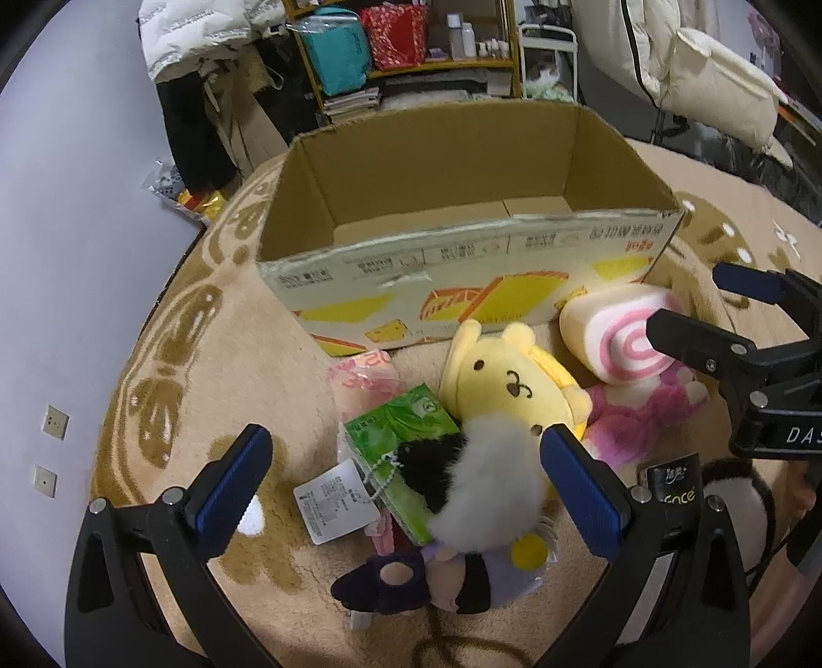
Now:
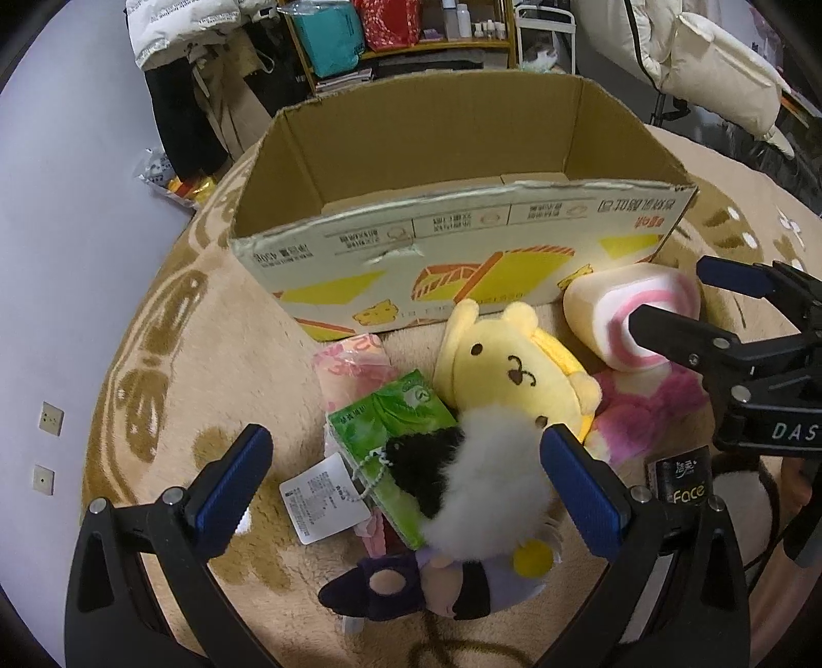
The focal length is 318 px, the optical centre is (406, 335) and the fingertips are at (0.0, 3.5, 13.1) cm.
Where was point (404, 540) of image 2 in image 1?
[411, 537]
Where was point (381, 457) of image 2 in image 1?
[393, 459]
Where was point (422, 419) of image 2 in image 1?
[429, 427]
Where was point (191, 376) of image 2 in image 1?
[207, 386]
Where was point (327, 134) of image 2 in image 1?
[341, 161]
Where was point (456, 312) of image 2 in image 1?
[460, 331]
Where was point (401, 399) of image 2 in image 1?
[410, 409]
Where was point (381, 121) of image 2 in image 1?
[392, 150]
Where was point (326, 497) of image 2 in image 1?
[338, 500]
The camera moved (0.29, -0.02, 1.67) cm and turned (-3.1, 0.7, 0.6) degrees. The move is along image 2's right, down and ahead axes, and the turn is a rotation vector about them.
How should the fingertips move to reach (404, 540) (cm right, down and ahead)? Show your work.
Match in image 1: (411, 537)
Lens distortion: noticeable, but triangulation still works here
Without the rotation = (411, 537) rotated by (3.1, -0.7, -0.6) degrees = (409, 514)
Disparity in y = 514 - 540 = -26 px
Pixels from centre = 514 - 335 = 179 px
Depth = (focal length · move down - pixels from centre · move ahead) / disparity = (318 · (-0.02) - 179 · 1.67) / (-26) = (-6.36 - 298.93) / (-26) = -305.29 / (-26) = 11.7 cm
Right of the camera ≈ -0.1 cm
Down from the camera ≈ 8.9 cm
Offset = (right, down, depth) - fingertips = (-0.1, 8.9, 11.7) - (0.0, 3.5, 13.1) = (-0.1, 5.4, -1.4) cm
Is that point where the fingertips would close? no
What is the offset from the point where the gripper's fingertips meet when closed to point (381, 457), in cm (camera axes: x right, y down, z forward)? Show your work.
Match in image 1: (393, 459)
Lens distortion: too large to triangulate
Depth ≈ 11.8 cm
Right of the camera ≈ -1.0 cm
Down from the camera ≈ 4.8 cm
Offset = (right, down, depth) - fingertips = (-1.0, 4.8, 11.8) - (0.0, 3.5, 13.1) = (-1.0, 1.3, -1.3) cm
Is that point where the fingertips would close? yes
